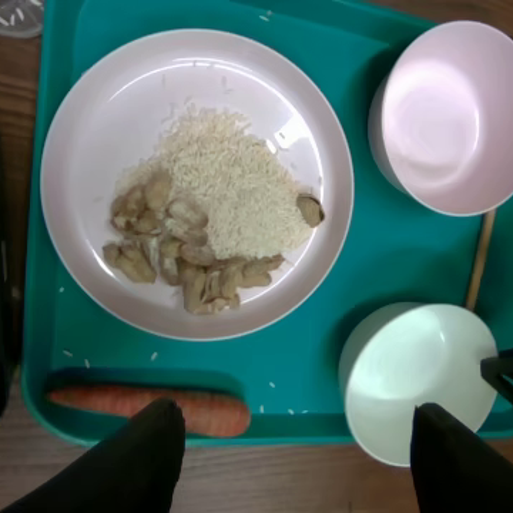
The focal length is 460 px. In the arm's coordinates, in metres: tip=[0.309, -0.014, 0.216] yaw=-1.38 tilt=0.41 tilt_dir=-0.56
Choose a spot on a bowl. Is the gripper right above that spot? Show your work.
Bowl: at (458, 111)
Going straight down, the gripper lands at: (204, 263)
Error right in the image: about 0.185 m
Error up in the image: about 0.102 m
Image right, in the arm's axes = (cos(yaw), sin(yaw)) = (cos(-1.38), sin(-1.38)) = (0.190, -0.982)
Image up, in the arm's axes = (-sin(yaw), cos(yaw)) = (0.982, 0.190)
Move = error right * image right + error up * image up = 0.185 * (0.190, -0.982) + 0.102 * (0.982, 0.190) = (0.135, -0.162) m
Target = tip + move = (0.309, -0.014) + (0.135, -0.162) = (0.444, -0.176) m
Length of the move = sqrt(0.135^2 + (-0.162)^2) = 0.211 m
Lined up (within 0.02 m)? 0.211 >= 0.02, so no
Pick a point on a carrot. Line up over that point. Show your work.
Carrot: at (217, 413)
Going straight down, the gripper lands at: (204, 263)
Error right in the image: about 0.006 m
Error up in the image: about -0.101 m
Image right, in the arm's axes = (cos(yaw), sin(yaw)) = (cos(-1.38), sin(-1.38)) = (0.190, -0.982)
Image up, in the arm's axes = (-sin(yaw), cos(yaw)) = (0.982, 0.190)
Move = error right * image right + error up * image up = 0.006 * (0.190, -0.982) + (-0.101) * (0.982, 0.190) = (-0.098, -0.025) m
Target = tip + move = (0.309, -0.014) + (-0.098, -0.025) = (0.211, -0.039) m
Length of the move = sqrt((-0.098)^2 + (-0.025)^2) = 0.101 m
Lined up before moving (within 0.02 m)? 0.101 >= 0.02, so no
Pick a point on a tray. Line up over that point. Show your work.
Tray: at (406, 255)
Going straight down, the gripper lands at: (204, 263)
Error right in the image: about 0.151 m
Error up in the image: about -0.004 m
Image right, in the arm's axes = (cos(yaw), sin(yaw)) = (cos(-1.38), sin(-1.38)) = (0.190, -0.982)
Image up, in the arm's axes = (-sin(yaw), cos(yaw)) = (0.982, 0.190)
Move = error right * image right + error up * image up = 0.151 * (0.190, -0.982) + (-0.004) * (0.982, 0.190) = (0.025, -0.149) m
Target = tip + move = (0.309, -0.014) + (0.025, -0.149) = (0.334, -0.163) m
Length of the move = sqrt(0.025^2 + (-0.149)^2) = 0.151 m
Lined up before moving (within 0.02 m)? 0.151 >= 0.02, so no
